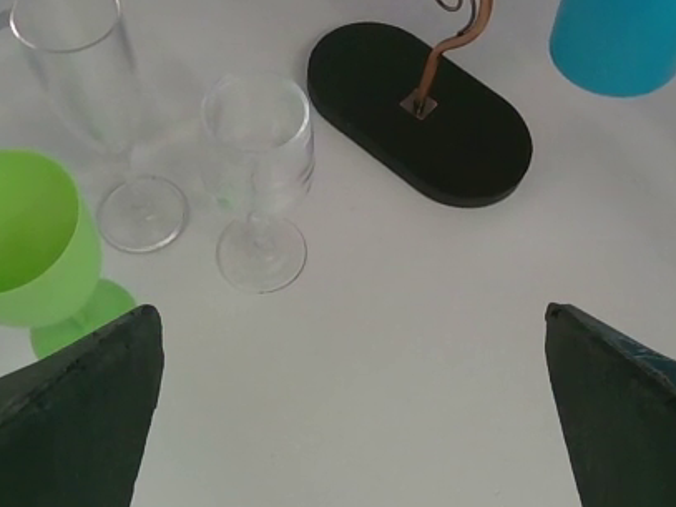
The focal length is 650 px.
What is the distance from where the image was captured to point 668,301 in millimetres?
516

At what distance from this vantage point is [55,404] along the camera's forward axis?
0.10 metres

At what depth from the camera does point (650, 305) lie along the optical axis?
0.51 m

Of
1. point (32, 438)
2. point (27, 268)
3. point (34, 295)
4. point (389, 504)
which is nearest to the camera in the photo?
point (32, 438)

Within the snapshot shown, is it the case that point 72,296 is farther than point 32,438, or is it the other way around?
point 72,296

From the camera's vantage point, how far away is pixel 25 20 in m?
0.33

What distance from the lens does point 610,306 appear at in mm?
510

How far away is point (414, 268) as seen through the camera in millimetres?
514

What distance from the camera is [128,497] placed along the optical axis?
0.13m

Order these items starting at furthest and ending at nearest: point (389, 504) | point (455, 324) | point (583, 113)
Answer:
point (583, 113) > point (455, 324) > point (389, 504)

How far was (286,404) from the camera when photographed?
0.46m

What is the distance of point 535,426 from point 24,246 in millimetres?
362

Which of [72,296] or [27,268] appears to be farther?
[27,268]

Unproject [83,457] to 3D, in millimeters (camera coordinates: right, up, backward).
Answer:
(-42, -34, -109)

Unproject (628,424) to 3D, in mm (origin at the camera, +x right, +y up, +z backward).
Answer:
(47, -28, -103)

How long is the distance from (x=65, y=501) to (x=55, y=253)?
0.32m

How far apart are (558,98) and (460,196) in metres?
0.16

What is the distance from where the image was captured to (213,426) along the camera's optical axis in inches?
17.79

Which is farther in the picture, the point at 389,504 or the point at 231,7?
the point at 231,7

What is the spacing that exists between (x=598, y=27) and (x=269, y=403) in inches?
12.57

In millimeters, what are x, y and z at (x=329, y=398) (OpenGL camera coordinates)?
(-6, -103, -465)

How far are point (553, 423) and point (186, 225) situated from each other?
12.49 inches

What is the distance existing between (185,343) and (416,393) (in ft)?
0.56
